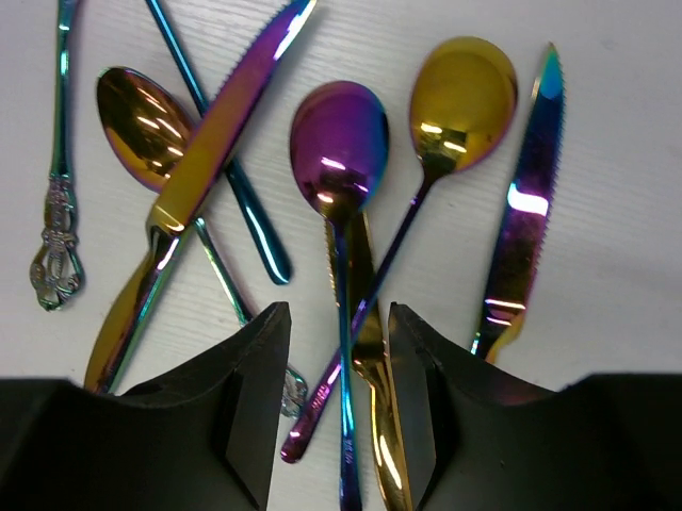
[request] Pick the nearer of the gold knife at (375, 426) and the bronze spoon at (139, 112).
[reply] The bronze spoon
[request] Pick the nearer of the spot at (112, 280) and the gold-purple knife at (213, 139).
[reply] The gold-purple knife at (213, 139)
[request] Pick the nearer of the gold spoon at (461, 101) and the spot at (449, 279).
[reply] The gold spoon at (461, 101)
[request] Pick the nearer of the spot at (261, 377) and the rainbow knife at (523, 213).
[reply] The spot at (261, 377)
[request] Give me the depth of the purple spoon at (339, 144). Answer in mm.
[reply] Approx. 158 millimetres
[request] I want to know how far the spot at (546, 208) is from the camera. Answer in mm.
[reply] Approx. 169 millimetres
